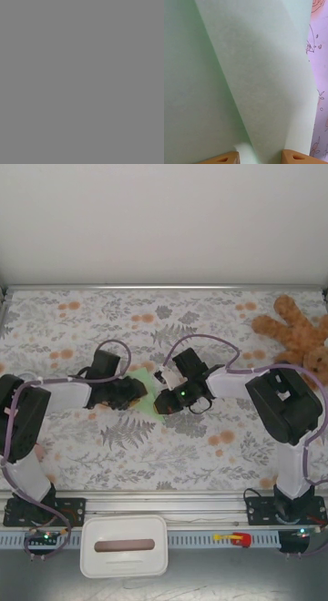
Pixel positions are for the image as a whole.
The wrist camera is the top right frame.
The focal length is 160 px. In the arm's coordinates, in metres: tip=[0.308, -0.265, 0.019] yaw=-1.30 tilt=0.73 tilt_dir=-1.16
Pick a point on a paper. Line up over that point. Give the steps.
Paper: pixel (262, 82)
Where the gripper would land: (254, 154)
Offset right in the picture ≈ 0.002 m
Offset up in the picture ≈ 0.045 m
Picture right, in the arm's axes = (cos(yaw), sin(yaw)) = (cos(-1.30), sin(-1.30)) = (0.267, -0.964)
Picture up, in the arm's axes = (-sin(yaw), cos(yaw)) = (0.964, 0.267)
Move = offset right × picture right + offset up × picture up = 0.002 × (0.267, -0.964) + 0.045 × (0.964, 0.267) = (0.044, 0.010) m
Goal = tip + move = (0.308, -0.265) + (0.044, 0.010) = (0.352, -0.255) m
Length of the move = √(0.044² + 0.010²) = 0.045 m
Already lined up (within 0.02 m)? 0.045 ≥ 0.02, so no
